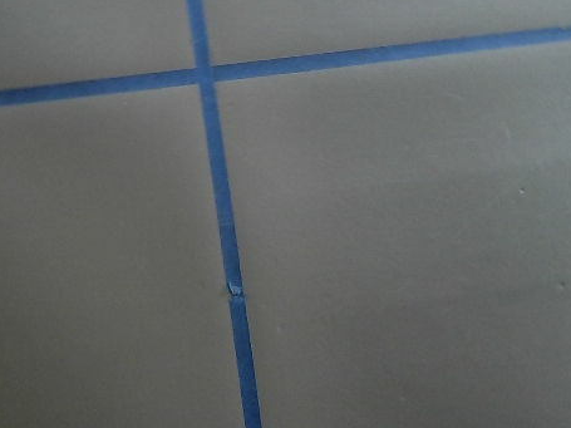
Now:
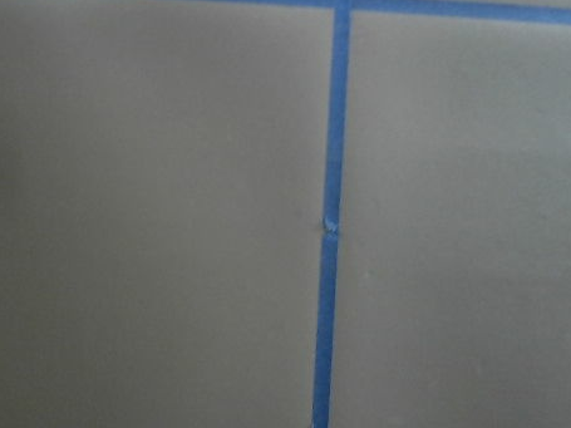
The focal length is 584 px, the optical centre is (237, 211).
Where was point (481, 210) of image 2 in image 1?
[373, 245]
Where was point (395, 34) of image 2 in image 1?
[260, 96]
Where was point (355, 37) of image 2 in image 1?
[223, 106]
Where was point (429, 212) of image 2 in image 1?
[325, 257]
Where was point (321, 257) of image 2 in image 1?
[232, 321]
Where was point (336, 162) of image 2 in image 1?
[228, 227]
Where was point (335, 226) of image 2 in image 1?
[239, 288]
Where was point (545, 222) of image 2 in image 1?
[434, 245]
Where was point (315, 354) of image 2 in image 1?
[244, 416]
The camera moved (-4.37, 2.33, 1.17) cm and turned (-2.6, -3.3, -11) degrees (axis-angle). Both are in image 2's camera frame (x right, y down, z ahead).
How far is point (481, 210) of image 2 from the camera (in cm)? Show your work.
Match in image 1: (373, 245)
Lens distortion: small
Corrected for the turn = (373, 245) rotated by (2.6, 3.3, 11) degrees = (402, 248)
Disparity in x = 402 − 481 = -79 px
Pixels from centre = 402 − 237 = 165 px
Depth = (focal length × move right − pixels from centre × move ahead) / disparity = (584 × (-4.37) − 165 × 1.17) / (-79) = (-2552.08 − 193.05) / (-79) = -2745.13 / (-79) = 34.7 cm
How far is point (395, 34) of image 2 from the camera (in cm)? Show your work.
Match in image 1: (260, 96)
Lens distortion: small
Corrected for the turn = (260, 96) rotated by (2.6, 3.3, 11) degrees = (318, 78)
Disparity in x = 318 − 395 = -77 px
Pixels from centre = 318 − 237 = 81 px
Depth = (focal length × move right − pixels from centre × move ahead) / disparity = (584 × (-4.37) − 81 × 1.17) / (-77) = (-2552.08 − 94.77) / (-77) = -2646.85 / (-77) = 34.4 cm
